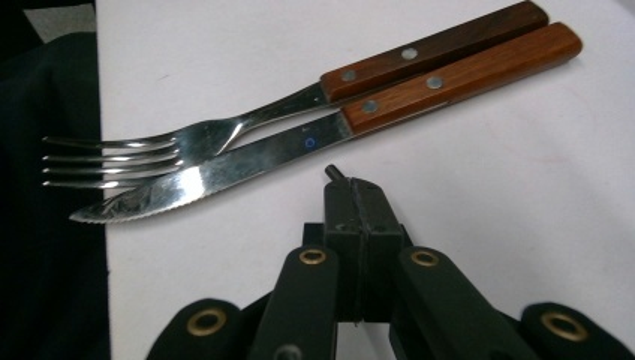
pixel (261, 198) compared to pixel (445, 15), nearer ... pixel (261, 198)
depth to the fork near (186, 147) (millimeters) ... 129
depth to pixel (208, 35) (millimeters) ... 166
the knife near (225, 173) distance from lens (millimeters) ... 120
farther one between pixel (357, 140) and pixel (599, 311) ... pixel (357, 140)
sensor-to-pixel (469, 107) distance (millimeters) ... 128
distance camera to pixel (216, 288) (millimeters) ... 107
